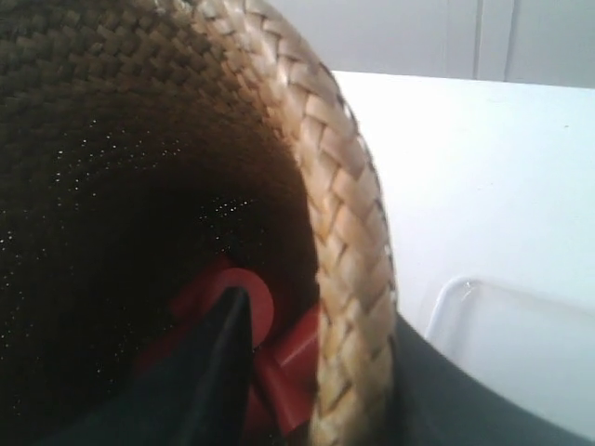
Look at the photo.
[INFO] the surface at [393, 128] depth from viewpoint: 50 centimeters
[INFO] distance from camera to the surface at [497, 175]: 44 centimeters
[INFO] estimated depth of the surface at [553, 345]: 35 centimeters
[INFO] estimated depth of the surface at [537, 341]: 35 centimeters
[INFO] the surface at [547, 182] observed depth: 42 centimeters
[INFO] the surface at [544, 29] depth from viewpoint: 45 centimeters
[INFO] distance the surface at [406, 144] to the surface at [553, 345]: 23 centimeters
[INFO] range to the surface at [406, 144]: 49 centimeters
